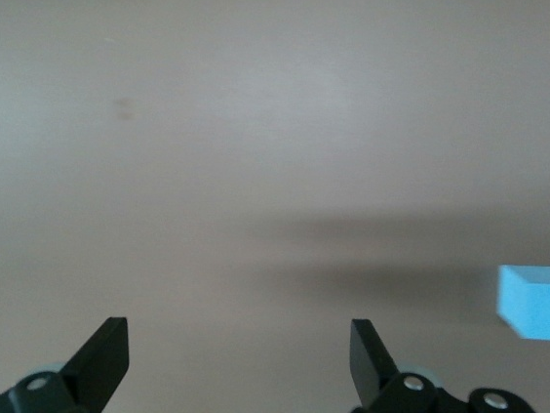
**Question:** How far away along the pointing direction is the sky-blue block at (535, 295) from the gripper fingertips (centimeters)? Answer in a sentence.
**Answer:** Measured along the approach axis, the fingertips are short of the sky-blue block at (535, 295) by 21.5 cm.

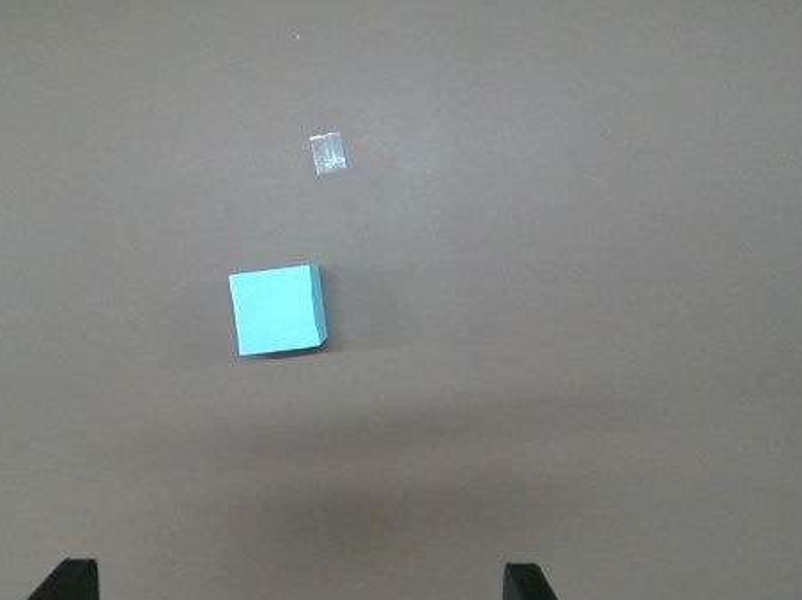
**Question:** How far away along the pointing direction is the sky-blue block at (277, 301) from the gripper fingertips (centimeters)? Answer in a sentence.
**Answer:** Measured along the approach axis, the fingertips are short of the sky-blue block at (277, 301) by 34.4 cm.

